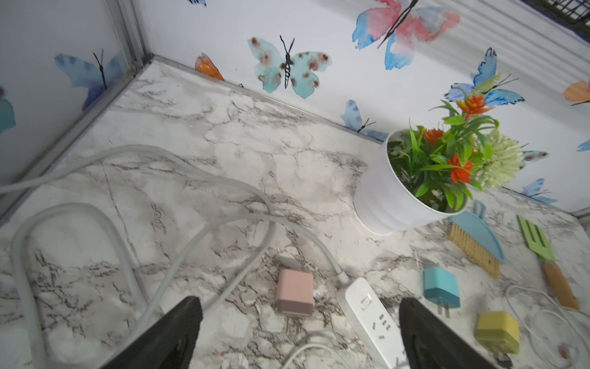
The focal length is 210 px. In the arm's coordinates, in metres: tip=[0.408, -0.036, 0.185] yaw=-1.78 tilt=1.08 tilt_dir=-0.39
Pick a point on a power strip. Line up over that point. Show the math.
Power strip: at (370, 316)
Where the gripper would land: (250, 322)
Offset right in the picture ≈ 0.141 m
Offset up in the picture ≈ 0.005 m
Picture right, in the arm's axes = (cos(yaw), sin(yaw)) = (cos(-1.78), sin(-1.78)) = (-0.208, -0.978)
Picture up, in the arm's axes = (-sin(yaw), cos(yaw)) = (0.978, -0.208)
Move = offset right × picture right + offset up × picture up = 0.141 × (-0.208, -0.978) + 0.005 × (0.978, -0.208) = (-0.024, -0.139) m
Target = tip + move = (0.408, -0.036) + (-0.024, -0.139) = (0.384, -0.175) m
Length of the move = √((-0.024)² + (-0.139)²) = 0.141 m
Lined up to begin with (within 0.02 m)? 0.141 ≥ 0.02, so no
